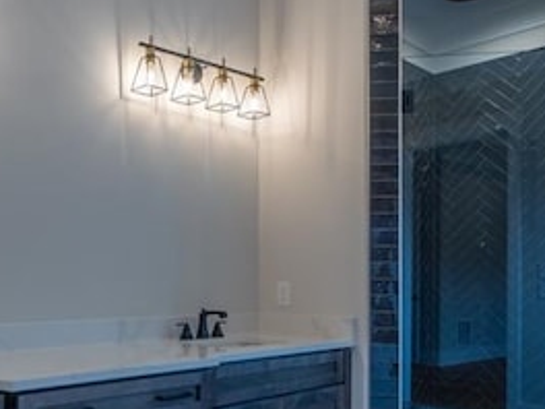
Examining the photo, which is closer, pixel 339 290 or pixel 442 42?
pixel 339 290

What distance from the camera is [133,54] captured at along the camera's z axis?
2.73 meters

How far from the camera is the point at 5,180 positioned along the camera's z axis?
2149 millimetres

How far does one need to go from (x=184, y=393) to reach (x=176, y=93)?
4.89 ft

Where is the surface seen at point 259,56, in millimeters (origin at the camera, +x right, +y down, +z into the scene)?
(-104, -763, 3364)

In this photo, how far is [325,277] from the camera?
2952 mm

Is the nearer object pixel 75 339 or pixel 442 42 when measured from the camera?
pixel 75 339

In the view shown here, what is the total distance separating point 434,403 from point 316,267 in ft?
2.71

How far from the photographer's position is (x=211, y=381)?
2.02 meters

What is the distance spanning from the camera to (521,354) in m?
2.99

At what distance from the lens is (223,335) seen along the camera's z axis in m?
2.87

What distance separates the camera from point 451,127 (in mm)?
3107

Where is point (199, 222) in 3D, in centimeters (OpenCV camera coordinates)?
(-37, 9, 294)

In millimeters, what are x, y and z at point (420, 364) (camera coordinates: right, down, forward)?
(657, 751, 2878)

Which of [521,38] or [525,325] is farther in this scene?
[521,38]

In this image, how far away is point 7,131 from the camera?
2.18m

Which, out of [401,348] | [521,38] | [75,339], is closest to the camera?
[75,339]

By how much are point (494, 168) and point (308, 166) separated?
832 mm

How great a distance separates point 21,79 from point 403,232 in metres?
1.78

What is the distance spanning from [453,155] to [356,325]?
0.92 metres

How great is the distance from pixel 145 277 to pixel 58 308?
0.48 meters

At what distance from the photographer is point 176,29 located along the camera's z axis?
2.94 metres

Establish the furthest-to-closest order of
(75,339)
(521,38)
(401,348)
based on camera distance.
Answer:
(521,38) > (401,348) > (75,339)
